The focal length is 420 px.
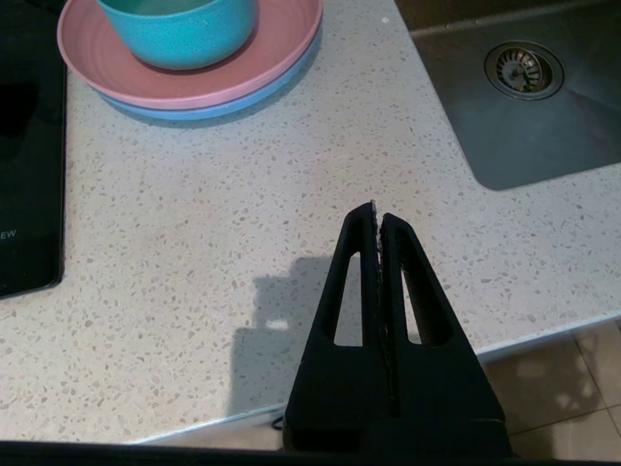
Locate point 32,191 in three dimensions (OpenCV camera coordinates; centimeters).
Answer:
(-19.6, -2.9, 30.8)

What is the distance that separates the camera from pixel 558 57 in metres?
0.627

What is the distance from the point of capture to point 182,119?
1.003 ft

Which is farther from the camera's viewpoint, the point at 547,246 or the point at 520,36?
the point at 520,36

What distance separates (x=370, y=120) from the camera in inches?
12.48

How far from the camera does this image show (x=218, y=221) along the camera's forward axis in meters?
0.286

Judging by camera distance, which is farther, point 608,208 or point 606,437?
point 606,437

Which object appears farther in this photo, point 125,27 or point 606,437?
point 606,437

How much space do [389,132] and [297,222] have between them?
0.100 m

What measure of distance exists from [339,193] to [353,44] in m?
0.144

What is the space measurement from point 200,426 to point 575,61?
0.710 meters

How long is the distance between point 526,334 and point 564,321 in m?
0.026

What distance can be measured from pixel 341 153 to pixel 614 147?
469 millimetres

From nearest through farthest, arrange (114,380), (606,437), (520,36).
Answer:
(114,380) → (520,36) → (606,437)

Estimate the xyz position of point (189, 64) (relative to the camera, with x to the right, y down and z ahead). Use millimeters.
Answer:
(-88, -123, 312)

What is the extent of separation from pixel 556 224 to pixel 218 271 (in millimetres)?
225

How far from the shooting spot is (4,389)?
0.835 ft

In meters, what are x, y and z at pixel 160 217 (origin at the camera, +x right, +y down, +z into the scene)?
(-0.101, -0.010, 0.290)

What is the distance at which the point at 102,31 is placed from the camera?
350 millimetres

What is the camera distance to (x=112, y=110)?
0.333 metres

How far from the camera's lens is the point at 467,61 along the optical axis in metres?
0.634

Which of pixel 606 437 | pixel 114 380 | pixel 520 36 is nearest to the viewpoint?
pixel 114 380

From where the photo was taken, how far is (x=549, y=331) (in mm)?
246
